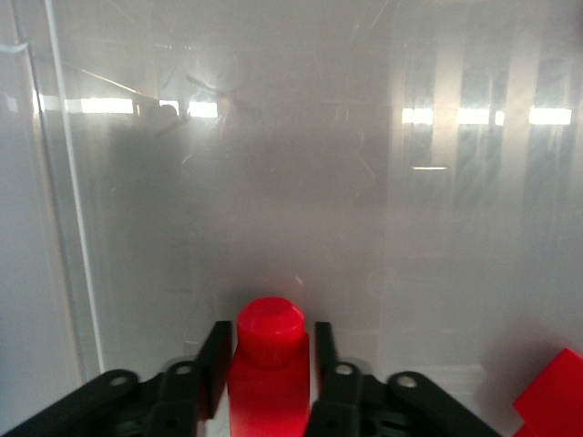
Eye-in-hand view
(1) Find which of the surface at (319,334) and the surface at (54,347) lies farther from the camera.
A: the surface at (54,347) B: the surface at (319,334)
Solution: A: the surface at (54,347)
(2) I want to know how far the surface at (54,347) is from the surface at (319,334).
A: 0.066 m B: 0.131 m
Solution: B: 0.131 m
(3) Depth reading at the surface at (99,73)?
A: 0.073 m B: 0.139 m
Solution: B: 0.139 m
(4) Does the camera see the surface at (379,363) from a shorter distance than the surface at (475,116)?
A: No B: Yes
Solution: A: No
